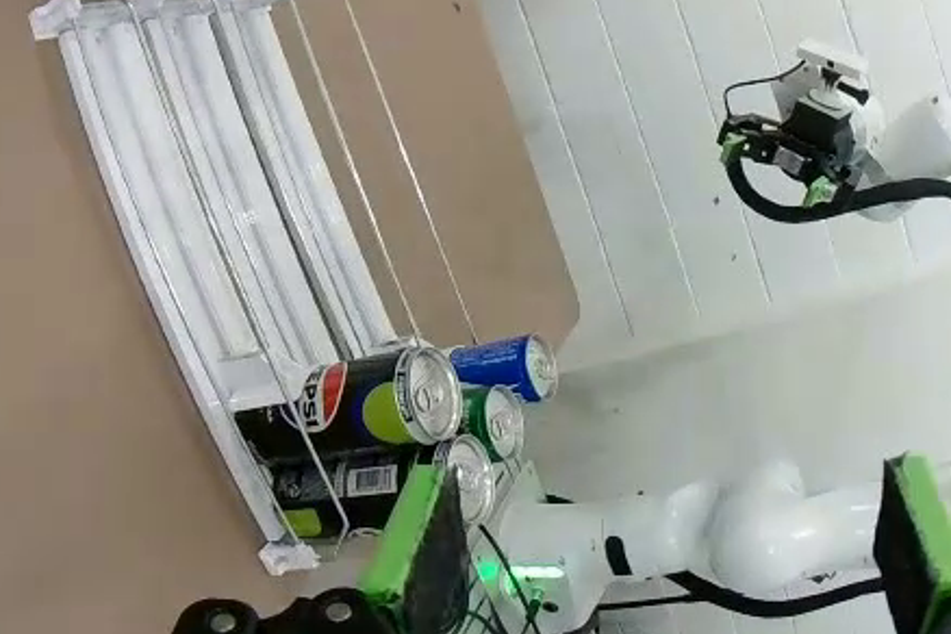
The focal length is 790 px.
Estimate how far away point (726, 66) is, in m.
1.825
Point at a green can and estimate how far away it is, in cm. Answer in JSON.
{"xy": [496, 424], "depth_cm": 49.6}
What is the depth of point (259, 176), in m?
0.538
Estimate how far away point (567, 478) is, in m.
2.241
